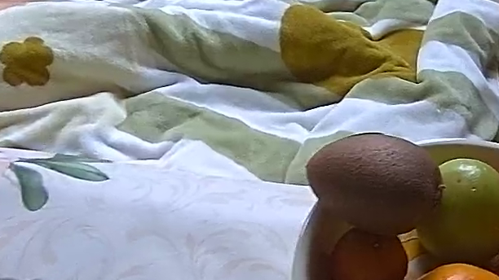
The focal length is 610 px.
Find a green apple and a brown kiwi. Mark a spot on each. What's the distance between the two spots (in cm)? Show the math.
Green apple: at (469, 227), depth: about 27.3 cm
Brown kiwi: at (377, 183), depth: about 25.5 cm
Difference in the image plane: about 5.4 cm
Depth difference = 27.3 - 25.5 = 1.8 cm
Distance = sqrt(difference in the image plane^2 + depth difference^2) = sqrt(5.4^2 + 1.8^2) = 5.7 cm
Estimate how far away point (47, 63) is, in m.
0.651
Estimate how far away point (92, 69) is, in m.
0.659
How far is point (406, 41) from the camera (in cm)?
73.5
